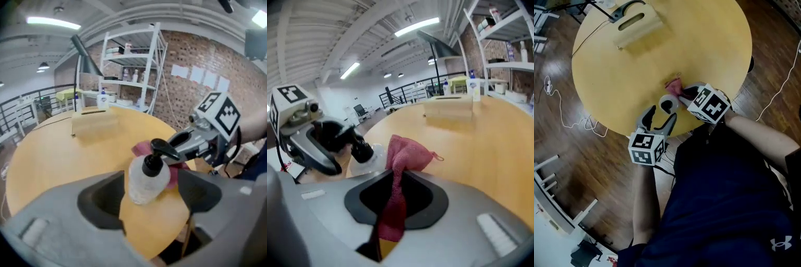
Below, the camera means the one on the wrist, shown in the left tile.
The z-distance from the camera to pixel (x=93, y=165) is twenty-five centimetres.
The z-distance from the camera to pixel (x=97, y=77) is two hundred eight centimetres.
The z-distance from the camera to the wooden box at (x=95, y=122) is thirty-nine centimetres.
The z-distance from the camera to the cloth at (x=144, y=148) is sixteen centimetres.
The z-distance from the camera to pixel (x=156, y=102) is one hundred fifty centimetres.
